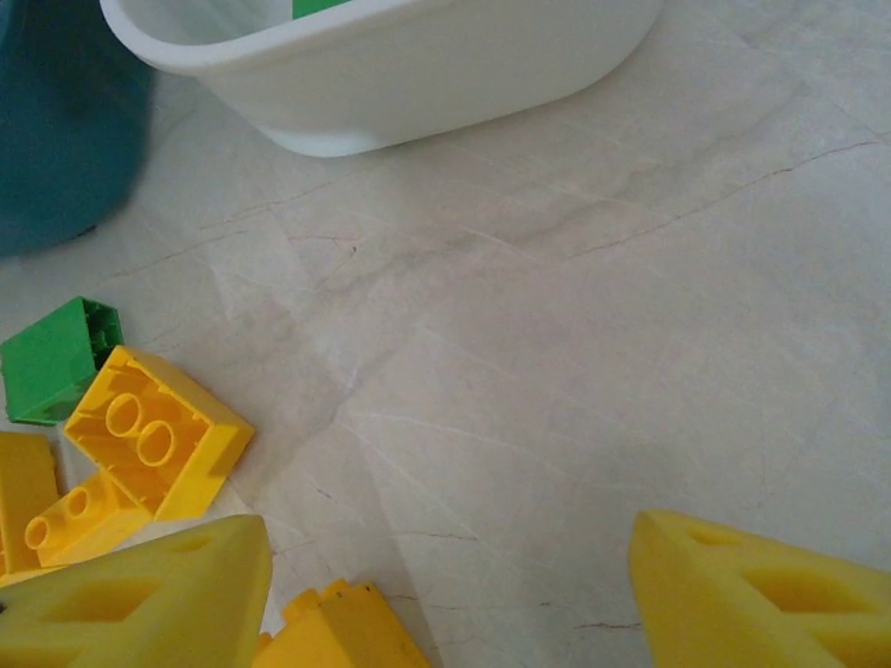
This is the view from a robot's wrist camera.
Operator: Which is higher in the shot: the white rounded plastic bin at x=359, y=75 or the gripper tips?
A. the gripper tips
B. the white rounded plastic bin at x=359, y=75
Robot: B
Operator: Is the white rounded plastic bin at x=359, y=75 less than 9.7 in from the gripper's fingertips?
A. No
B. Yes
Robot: B
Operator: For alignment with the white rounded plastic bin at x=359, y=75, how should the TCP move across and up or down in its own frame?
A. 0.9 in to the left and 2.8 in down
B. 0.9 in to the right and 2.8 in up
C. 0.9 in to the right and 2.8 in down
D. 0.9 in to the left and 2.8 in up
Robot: D
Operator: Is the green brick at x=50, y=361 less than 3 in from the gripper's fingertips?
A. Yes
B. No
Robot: B
